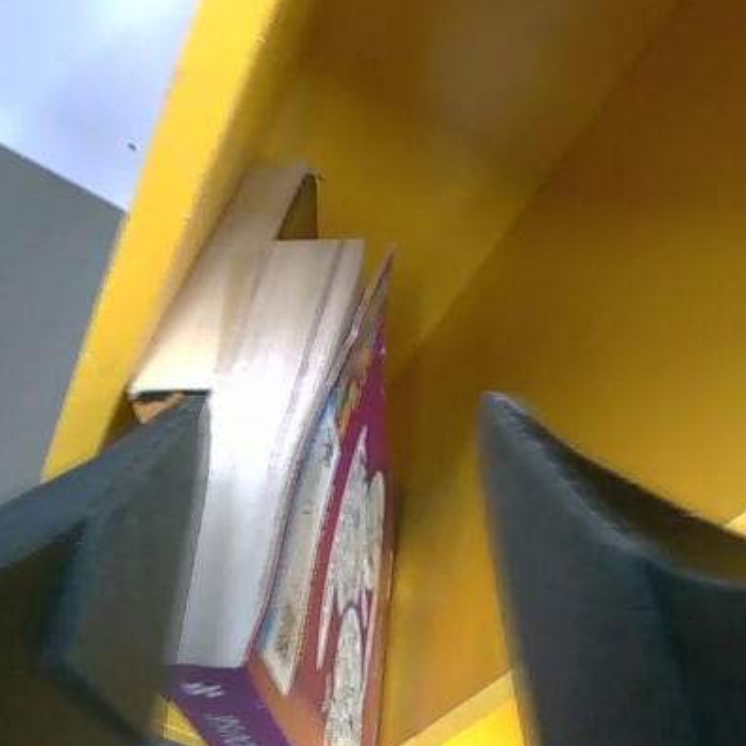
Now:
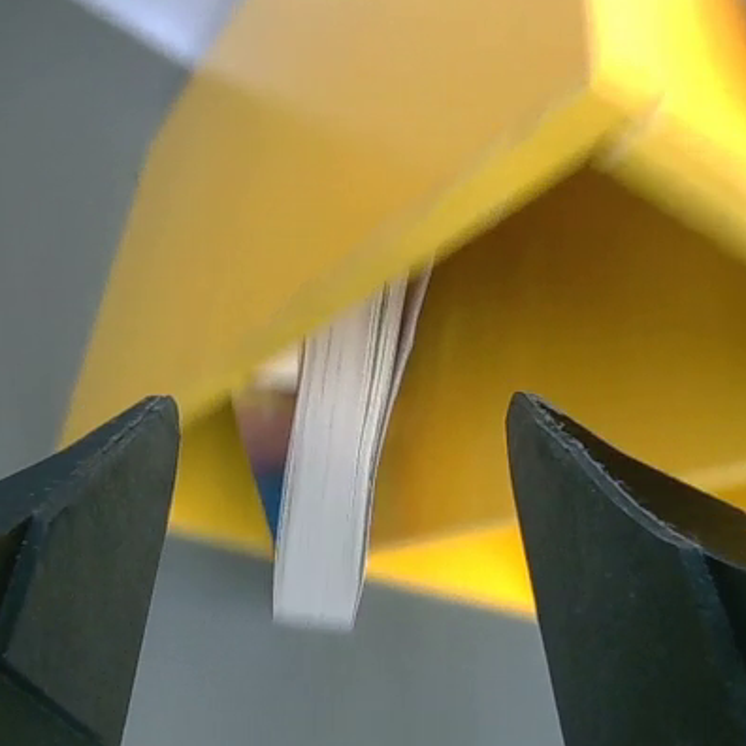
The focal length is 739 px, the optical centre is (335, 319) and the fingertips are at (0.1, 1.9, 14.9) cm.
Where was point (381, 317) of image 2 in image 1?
[325, 300]
